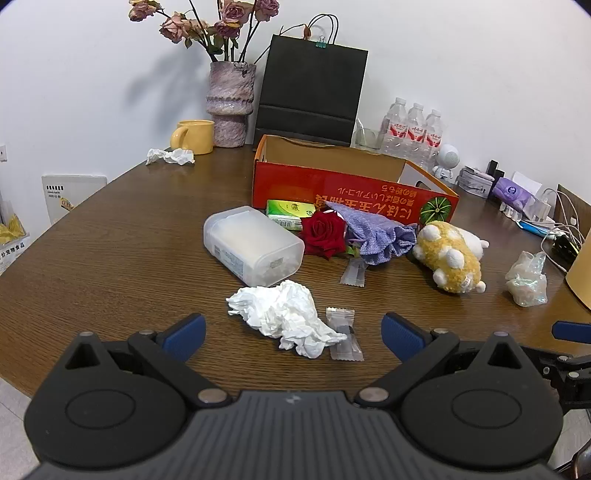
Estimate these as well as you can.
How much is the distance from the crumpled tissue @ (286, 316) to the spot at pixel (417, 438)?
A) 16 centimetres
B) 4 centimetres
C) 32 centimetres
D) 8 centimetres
A) 16 centimetres
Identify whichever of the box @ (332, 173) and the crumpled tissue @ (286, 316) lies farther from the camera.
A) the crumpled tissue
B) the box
B) the box
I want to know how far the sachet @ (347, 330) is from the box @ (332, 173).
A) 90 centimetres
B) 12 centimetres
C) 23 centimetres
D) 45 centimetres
C) 23 centimetres
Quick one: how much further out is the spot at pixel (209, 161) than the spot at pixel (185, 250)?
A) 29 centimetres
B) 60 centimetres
A) 29 centimetres
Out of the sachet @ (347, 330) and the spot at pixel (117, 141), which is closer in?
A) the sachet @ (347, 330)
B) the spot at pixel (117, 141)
A) the sachet @ (347, 330)
